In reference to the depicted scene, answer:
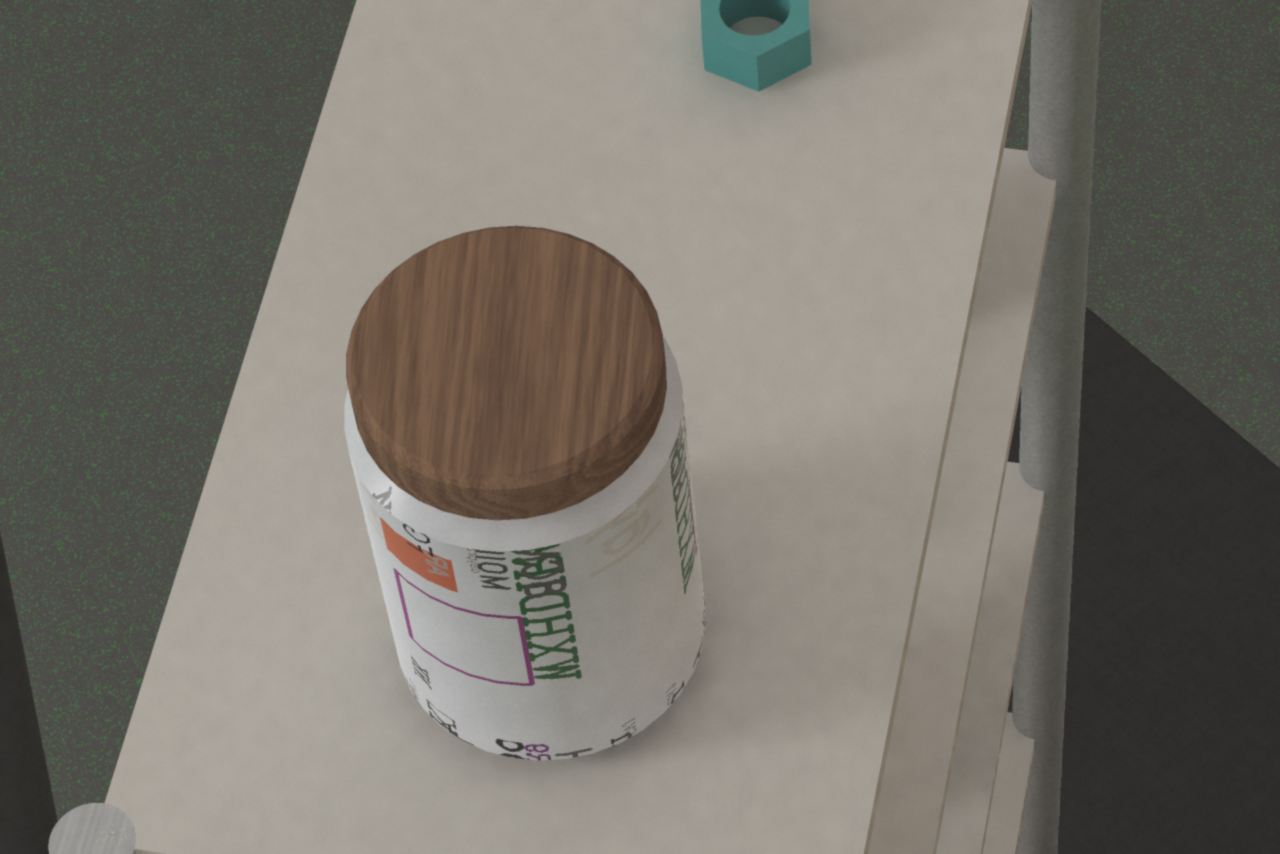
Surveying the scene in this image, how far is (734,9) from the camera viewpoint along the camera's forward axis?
0.92m

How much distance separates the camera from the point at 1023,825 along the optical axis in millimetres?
1433

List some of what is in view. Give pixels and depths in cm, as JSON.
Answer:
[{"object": "nut", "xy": [758, 51], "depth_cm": 89.9}]

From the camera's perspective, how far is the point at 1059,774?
140.7 cm

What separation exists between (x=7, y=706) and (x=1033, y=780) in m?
0.43

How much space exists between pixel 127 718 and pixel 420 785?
1775 mm

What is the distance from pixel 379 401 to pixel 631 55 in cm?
20.8

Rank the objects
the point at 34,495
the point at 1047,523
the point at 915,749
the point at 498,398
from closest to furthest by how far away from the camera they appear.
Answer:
1. the point at 498,398
2. the point at 915,749
3. the point at 1047,523
4. the point at 34,495

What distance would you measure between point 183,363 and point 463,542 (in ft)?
6.56

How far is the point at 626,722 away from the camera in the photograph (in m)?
0.80

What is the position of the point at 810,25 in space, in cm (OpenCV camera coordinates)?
(4.1, -9.7, 92.0)

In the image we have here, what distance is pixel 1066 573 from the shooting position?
4.212 ft

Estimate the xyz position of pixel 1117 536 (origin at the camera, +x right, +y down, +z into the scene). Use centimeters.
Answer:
(20.3, 4.6, 162.3)

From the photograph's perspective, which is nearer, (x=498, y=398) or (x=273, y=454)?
(x=498, y=398)

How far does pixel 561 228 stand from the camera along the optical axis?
89.1 cm

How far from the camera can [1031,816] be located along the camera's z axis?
1.42m

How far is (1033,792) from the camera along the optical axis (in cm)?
140.8

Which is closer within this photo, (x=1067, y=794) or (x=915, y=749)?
(x=915, y=749)
